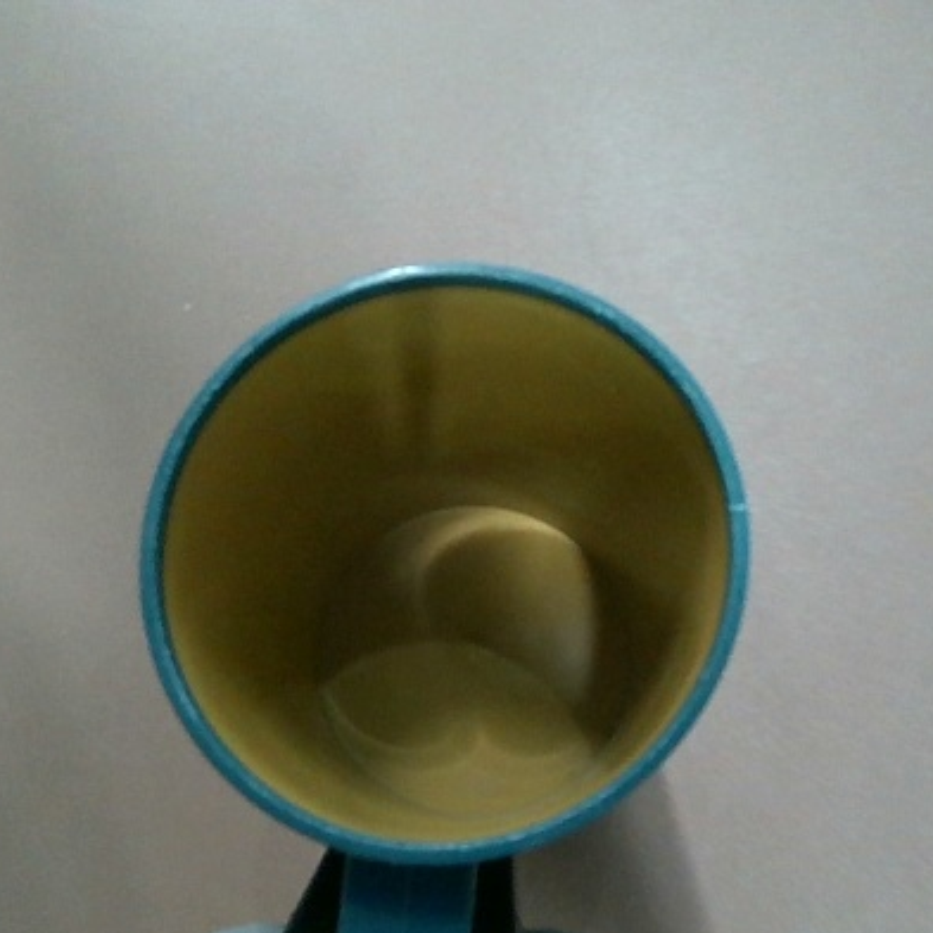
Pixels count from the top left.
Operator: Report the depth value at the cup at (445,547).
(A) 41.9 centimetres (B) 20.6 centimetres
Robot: B
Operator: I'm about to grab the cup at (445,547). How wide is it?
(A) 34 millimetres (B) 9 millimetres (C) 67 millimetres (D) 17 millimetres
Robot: C
